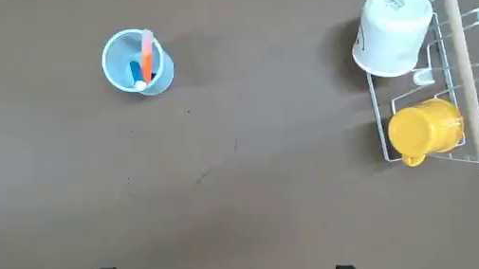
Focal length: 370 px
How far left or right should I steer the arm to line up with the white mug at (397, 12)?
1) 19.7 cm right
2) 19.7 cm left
1
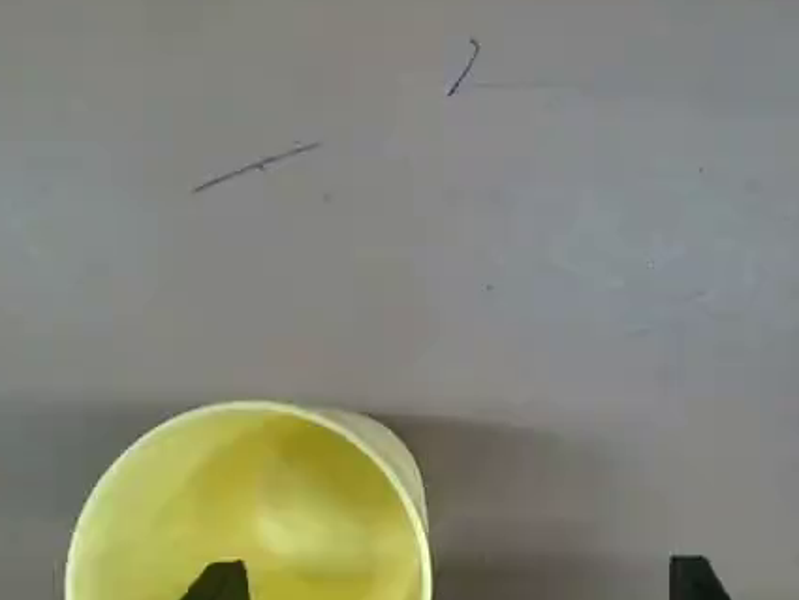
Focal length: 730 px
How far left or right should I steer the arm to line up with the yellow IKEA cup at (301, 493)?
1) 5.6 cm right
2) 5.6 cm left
2
